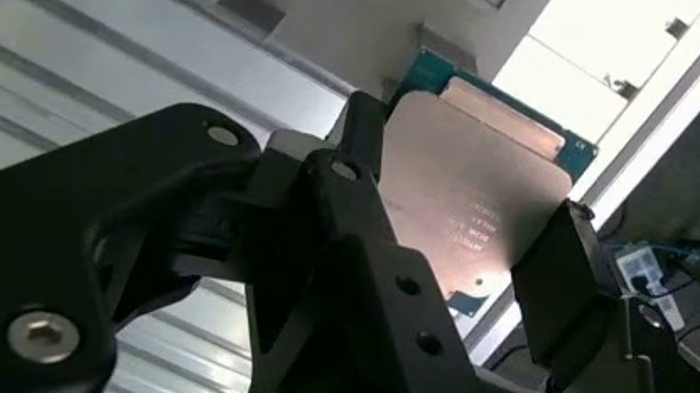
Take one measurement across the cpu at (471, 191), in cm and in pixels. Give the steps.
True size: about 4.0 cm
Edge pixels: (387, 134), (535, 235)
Apparent size = sqrt((535 - 387)^2 + (235 - 134)^2) = 179 px
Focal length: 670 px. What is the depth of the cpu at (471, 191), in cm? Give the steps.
Distance = focal length * true size / apparent size = 670 * 4.0 / 179 = 15.0 cm
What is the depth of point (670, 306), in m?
1.369
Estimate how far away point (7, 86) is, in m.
0.360
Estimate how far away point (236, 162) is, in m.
0.100
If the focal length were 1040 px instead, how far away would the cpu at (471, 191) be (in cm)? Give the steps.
Distance = focal length * true size / apparent size = 1040 * 4.0 / 179 = 23.2 cm
